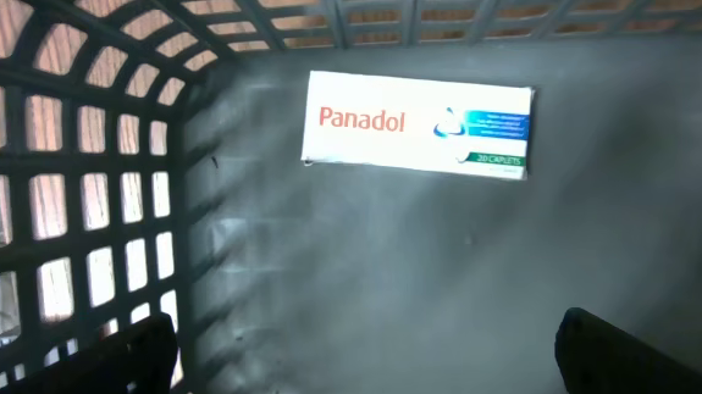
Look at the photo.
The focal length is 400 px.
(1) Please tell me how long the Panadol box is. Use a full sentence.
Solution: The overall length of the Panadol box works out to 0.121 m.
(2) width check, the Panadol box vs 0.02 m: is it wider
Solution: yep
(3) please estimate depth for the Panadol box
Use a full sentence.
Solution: Along the camera's viewing axis, the Panadol box is 0.215 m out.
